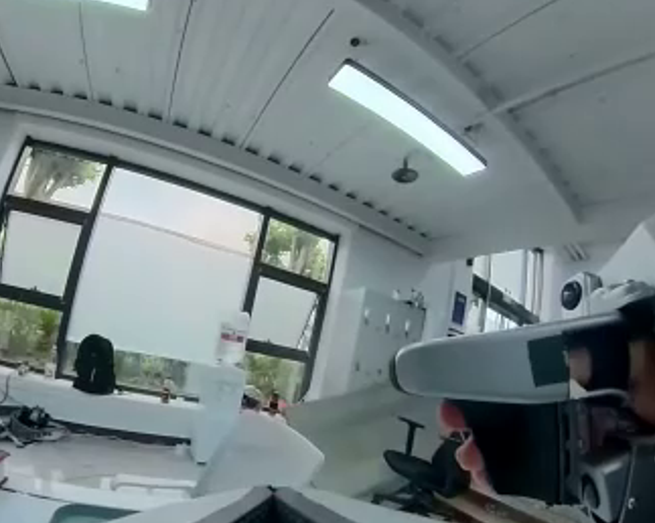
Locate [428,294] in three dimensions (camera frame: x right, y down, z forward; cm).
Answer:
(140.4, 42.6, 424.6)

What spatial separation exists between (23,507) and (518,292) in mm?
7706

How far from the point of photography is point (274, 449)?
713 millimetres

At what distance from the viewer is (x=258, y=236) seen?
3.310 meters

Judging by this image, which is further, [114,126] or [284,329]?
[284,329]

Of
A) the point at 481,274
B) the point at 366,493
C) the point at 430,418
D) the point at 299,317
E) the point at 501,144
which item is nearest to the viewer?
the point at 366,493

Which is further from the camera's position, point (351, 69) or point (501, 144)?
point (501, 144)

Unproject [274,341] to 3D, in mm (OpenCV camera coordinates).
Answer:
(-562, 861, 3213)

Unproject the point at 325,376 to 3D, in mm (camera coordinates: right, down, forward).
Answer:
(3, 1209, 3121)

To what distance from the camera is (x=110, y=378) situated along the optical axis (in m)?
2.013

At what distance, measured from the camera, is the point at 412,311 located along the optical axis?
338.4cm

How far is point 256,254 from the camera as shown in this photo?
127.67 inches

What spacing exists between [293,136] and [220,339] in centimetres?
189.7

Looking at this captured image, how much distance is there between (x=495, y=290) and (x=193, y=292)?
5.487m

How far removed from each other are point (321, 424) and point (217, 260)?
1.895m

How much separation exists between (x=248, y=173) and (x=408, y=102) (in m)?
1.740

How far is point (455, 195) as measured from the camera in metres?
3.152

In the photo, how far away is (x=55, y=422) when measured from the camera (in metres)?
1.611

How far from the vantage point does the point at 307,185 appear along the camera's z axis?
3298 mm

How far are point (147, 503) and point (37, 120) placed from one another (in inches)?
134.48

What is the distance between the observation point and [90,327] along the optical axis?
7.264 ft

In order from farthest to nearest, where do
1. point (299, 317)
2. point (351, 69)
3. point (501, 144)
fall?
point (299, 317) → point (501, 144) → point (351, 69)
